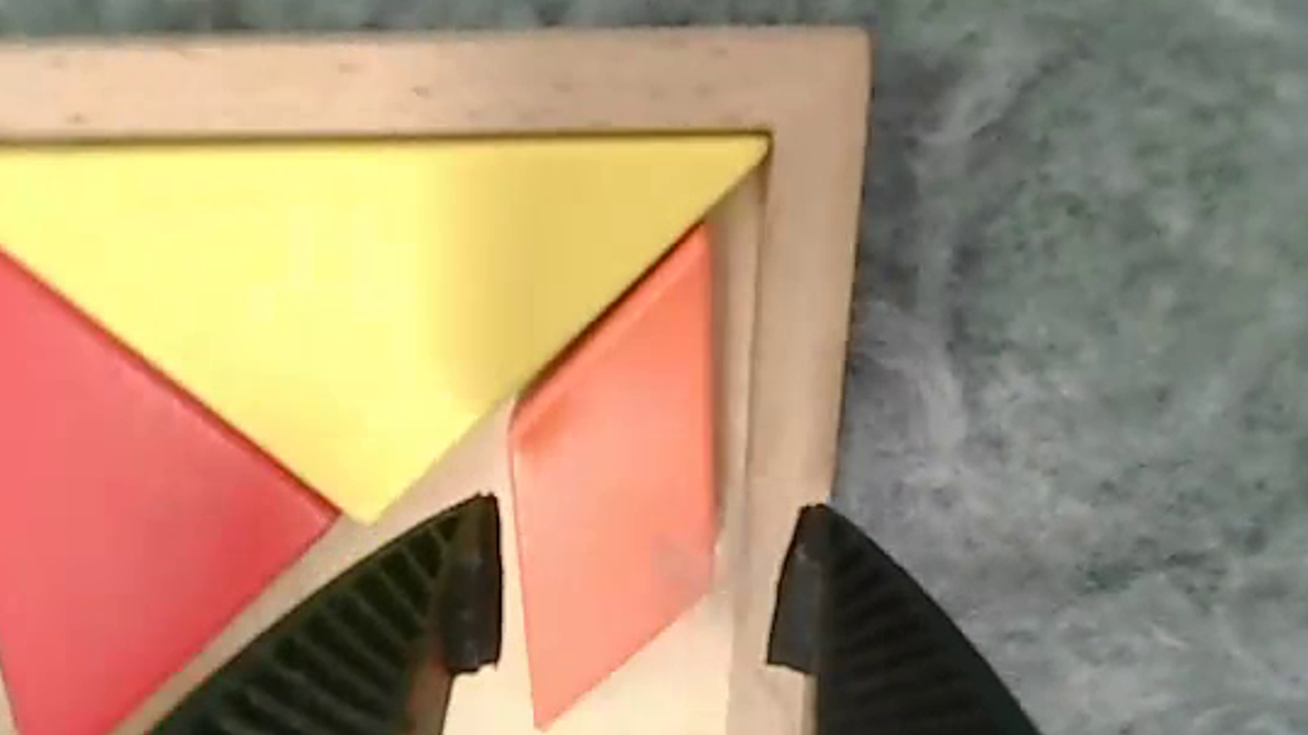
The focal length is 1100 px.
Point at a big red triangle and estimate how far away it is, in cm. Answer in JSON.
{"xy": [64, 509], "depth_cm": 13.6}
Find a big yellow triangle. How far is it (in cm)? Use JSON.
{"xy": [332, 276], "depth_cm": 12.4}
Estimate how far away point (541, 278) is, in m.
0.124
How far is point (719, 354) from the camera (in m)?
0.130
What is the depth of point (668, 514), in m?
0.136
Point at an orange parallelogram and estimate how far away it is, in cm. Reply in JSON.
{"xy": [622, 446], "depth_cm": 13.2}
